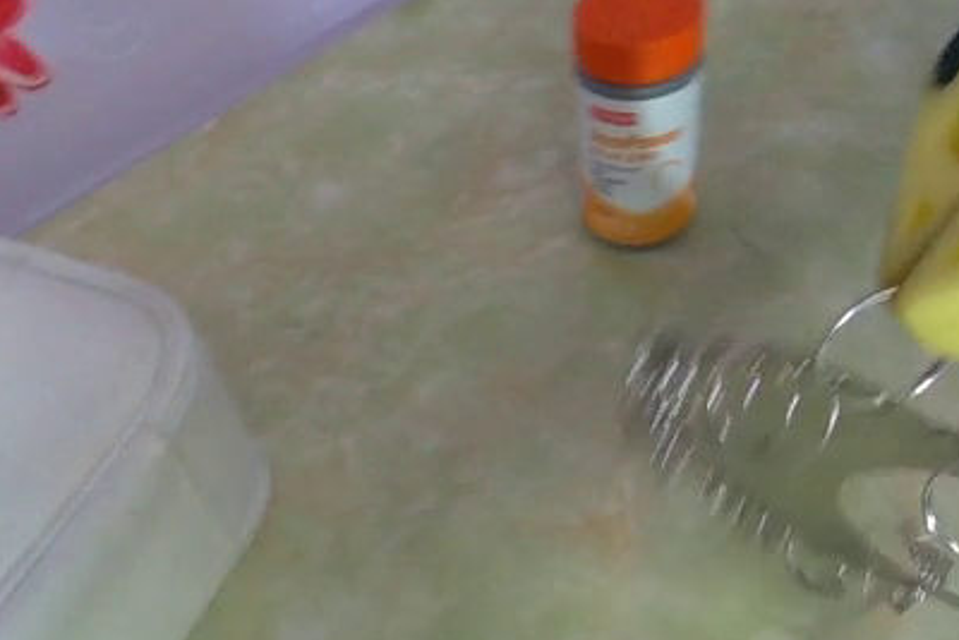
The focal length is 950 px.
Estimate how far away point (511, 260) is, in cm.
44.6
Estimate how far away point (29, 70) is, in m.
0.513
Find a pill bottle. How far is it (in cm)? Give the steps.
Location: (636, 27)
Edge pixels: (578, 112), (698, 112)
Span in pixels = 698 - 578 = 120 px
Actual span ~ 4.8 cm
Distance from the camera = focal length * actual span / span in pixels = 950 * 4.8 / 120 = 38.0 cm
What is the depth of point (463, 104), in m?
0.535
